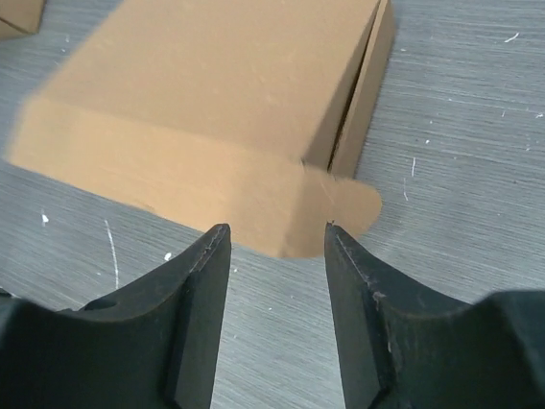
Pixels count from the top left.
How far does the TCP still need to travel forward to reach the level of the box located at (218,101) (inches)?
5.3
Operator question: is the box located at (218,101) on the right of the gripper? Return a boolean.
false
